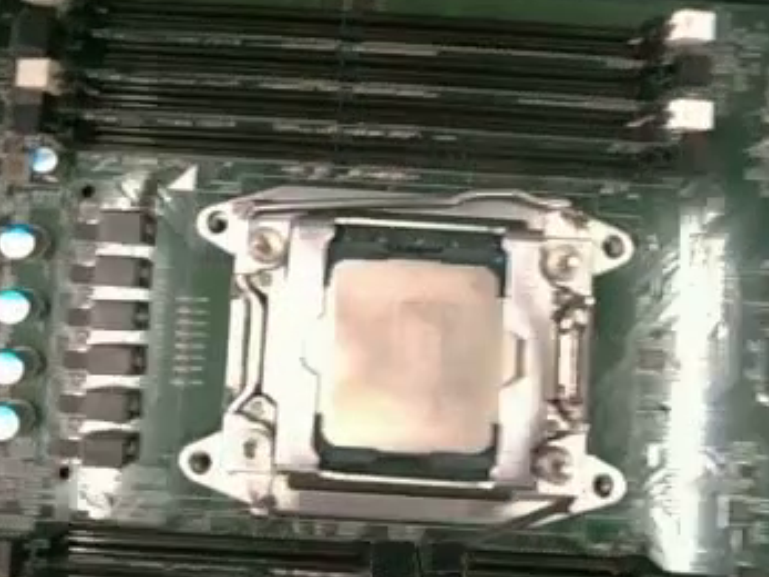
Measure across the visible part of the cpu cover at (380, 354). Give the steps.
Actual size ≈ 8.3 cm
Endpoints: (226, 349), (587, 362)
Size in the image = √((587 − 226)² + (362 − 349)²) = 361 px
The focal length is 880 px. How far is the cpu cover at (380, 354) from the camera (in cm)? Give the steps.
Distance = focal length × actual size ÷ size in the image = 880 × 8.3 ÷ 361 = 20.2 cm
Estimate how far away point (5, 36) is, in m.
0.21
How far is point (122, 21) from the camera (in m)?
0.21
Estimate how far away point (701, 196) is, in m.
0.21
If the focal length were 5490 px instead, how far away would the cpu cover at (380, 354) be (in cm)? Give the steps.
Distance = focal length × actual size ÷ size in the image = 5490 × 8.3 ÷ 361 = 126.2 cm
